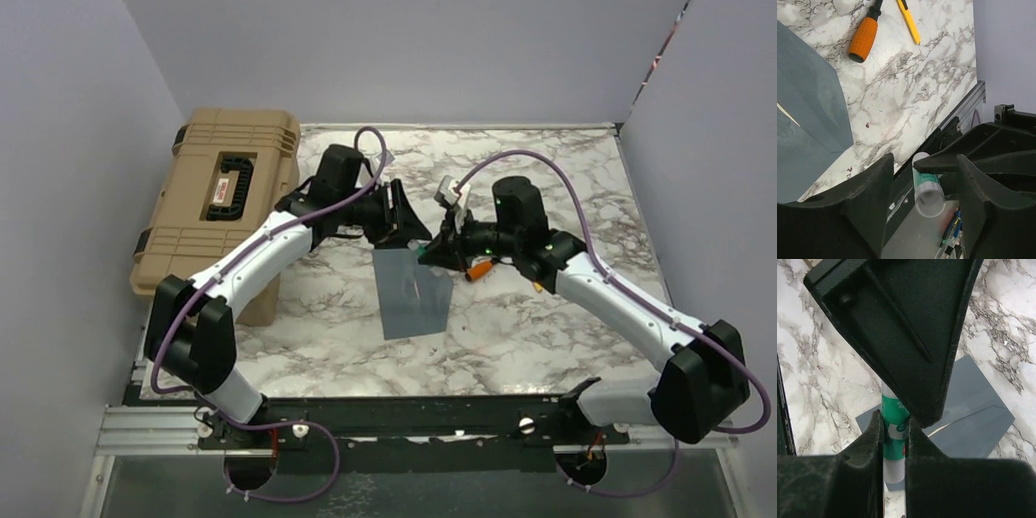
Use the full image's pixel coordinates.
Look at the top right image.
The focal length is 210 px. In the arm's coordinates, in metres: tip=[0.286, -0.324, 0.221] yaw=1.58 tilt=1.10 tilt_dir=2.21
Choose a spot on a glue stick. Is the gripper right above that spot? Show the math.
Glue stick: pixel (928, 197)
Going straight down, the gripper lands at: (786, 118)
Offset right in the picture ≈ -0.014 m, ignoring height (the point only appears right of the landing spot because of the viewpoint)
Offset up in the picture ≈ -0.019 m
Picture right, in the arm's axes = (cos(yaw), sin(yaw)) = (cos(1.58), sin(1.58)) = (-0.009, 1.000)
Picture up, in the arm's axes = (-sin(yaw), cos(yaw)) = (-1.000, -0.009)
Move = offset right × picture right + offset up × picture up = -0.014 × (-0.009, 1.000) + (-0.019) × (-1.000, -0.009) = (0.019, -0.014) m
Goal = tip + move = (0.286, -0.324) + (0.019, -0.014) = (0.305, -0.338) m
Length of the move = √(0.019² + (-0.014)²) = 0.024 m
Lined up (within 0.02 m)? 0.024 ≥ 0.02, so no
